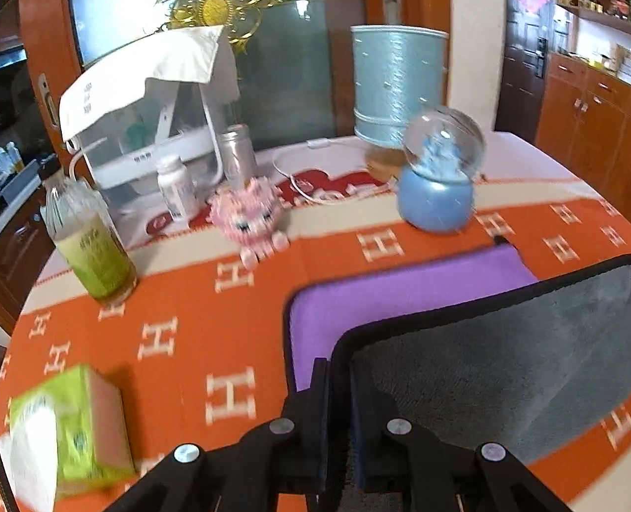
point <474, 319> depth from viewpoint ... 0.141 metres
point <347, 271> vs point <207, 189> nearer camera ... Point <347, 271>
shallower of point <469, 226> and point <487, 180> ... Point <469, 226>
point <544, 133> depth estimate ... 1.585 metres
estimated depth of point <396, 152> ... 0.489 metres
